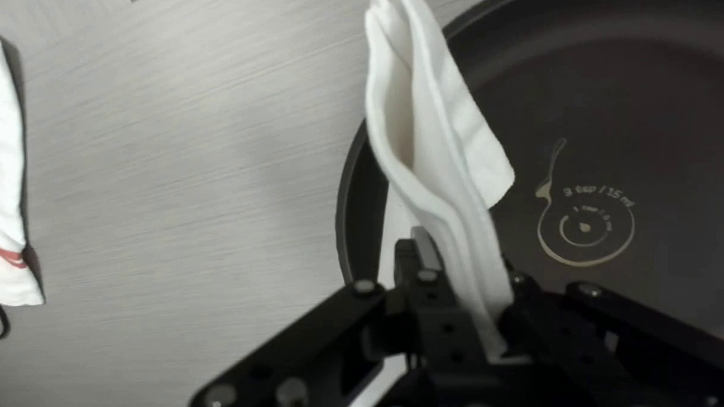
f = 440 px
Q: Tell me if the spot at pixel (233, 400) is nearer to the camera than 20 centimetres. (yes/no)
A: Yes
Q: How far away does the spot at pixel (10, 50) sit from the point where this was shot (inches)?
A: Roughly 15.0 inches
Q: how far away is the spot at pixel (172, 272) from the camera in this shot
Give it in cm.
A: Roughly 44.2 centimetres
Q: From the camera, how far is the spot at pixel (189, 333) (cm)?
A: Roughly 47.7 centimetres
